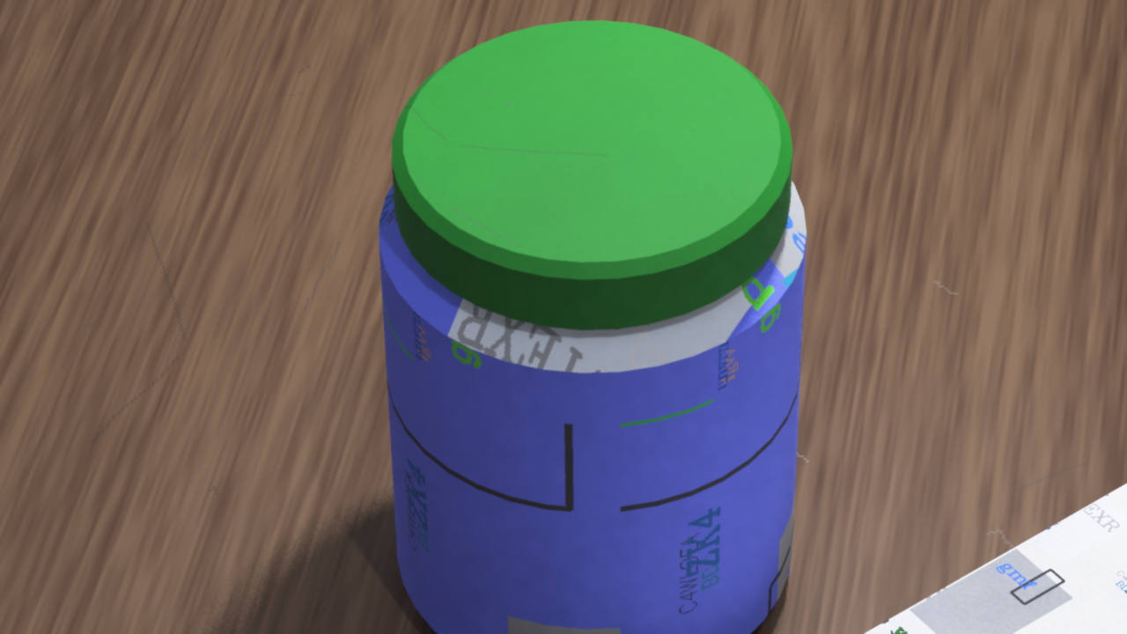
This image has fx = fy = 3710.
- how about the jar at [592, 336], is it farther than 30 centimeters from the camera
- yes
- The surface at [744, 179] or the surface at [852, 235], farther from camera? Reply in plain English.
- It would be the surface at [852, 235].
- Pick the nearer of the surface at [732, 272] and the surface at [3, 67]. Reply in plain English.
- the surface at [732, 272]
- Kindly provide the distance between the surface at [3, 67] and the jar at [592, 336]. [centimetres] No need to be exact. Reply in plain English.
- 24 centimeters
